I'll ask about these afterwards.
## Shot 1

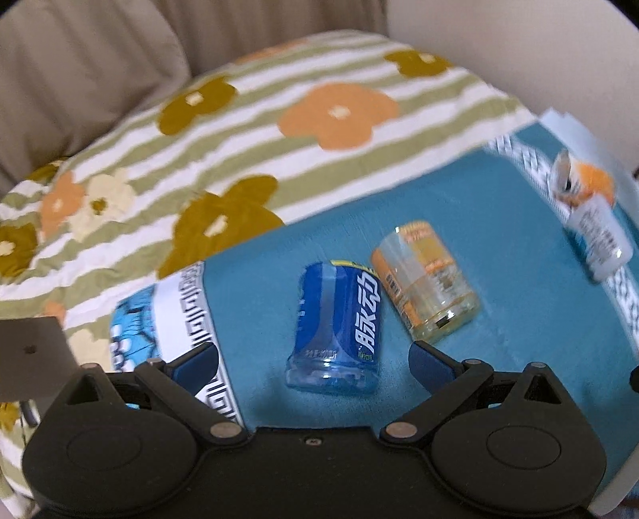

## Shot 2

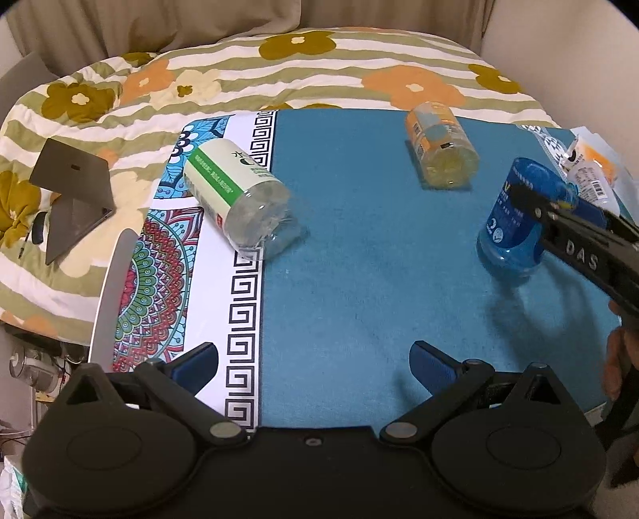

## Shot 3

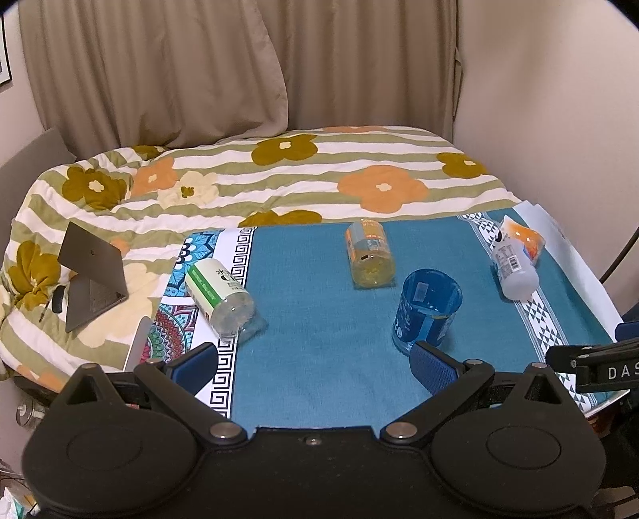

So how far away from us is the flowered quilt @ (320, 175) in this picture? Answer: I'd estimate 962 millimetres.
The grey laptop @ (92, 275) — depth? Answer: About 586 millimetres from the camera.
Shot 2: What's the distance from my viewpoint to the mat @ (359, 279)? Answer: 236 millimetres, roughly.
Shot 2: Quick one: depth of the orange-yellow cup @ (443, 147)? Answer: Maybe 230 millimetres.
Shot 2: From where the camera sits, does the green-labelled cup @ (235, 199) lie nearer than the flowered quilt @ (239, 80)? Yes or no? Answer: Yes
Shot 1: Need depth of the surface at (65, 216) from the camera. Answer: I'd say 675 millimetres.
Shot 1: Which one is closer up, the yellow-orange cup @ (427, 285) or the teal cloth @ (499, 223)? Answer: Pretty sure it's the yellow-orange cup.
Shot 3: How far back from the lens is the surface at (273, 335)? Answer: The surface at (273, 335) sits about 360 millimetres away.
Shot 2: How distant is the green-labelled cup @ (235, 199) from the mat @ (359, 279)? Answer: I get 113 millimetres.
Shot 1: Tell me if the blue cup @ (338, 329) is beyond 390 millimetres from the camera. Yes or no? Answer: No
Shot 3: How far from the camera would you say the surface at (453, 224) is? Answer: About 490 millimetres.
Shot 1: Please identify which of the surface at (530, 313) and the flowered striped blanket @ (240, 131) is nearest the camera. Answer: Going with the surface at (530, 313).
